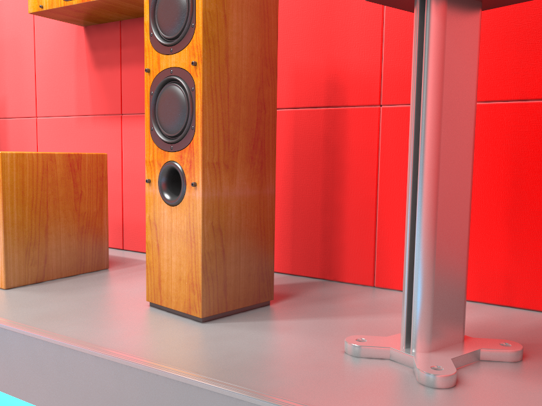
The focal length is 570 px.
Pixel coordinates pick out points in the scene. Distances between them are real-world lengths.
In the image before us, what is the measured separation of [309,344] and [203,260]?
289 millimetres

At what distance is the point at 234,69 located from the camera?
4.06ft

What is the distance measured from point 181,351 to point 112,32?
1.42m

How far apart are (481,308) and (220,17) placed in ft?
2.99

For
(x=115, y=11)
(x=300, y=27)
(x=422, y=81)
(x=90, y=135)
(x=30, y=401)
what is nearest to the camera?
(x=422, y=81)

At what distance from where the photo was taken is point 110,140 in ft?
6.96

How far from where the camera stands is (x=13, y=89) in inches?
95.5

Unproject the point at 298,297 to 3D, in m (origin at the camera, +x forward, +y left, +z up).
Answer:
(1.45, -0.07, -0.24)

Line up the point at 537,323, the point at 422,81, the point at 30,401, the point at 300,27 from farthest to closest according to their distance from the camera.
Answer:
the point at 300,27
the point at 537,323
the point at 30,401
the point at 422,81

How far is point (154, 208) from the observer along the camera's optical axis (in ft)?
4.30

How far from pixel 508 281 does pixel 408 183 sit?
0.57 metres

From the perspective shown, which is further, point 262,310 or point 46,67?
point 46,67

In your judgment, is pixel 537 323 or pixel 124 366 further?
pixel 537 323

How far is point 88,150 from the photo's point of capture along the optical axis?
2.19m

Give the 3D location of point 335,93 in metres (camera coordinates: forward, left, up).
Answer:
(1.61, -0.18, 0.31)

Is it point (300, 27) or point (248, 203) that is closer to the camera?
point (248, 203)

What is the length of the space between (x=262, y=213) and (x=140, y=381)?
50cm

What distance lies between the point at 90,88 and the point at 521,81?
4.97ft

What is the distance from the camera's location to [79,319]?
124 cm

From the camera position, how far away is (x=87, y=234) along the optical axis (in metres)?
1.70

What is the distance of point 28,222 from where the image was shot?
5.04ft

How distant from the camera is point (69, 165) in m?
1.64

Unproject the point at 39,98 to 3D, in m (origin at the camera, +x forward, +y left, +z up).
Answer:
(2.33, 0.94, 0.43)
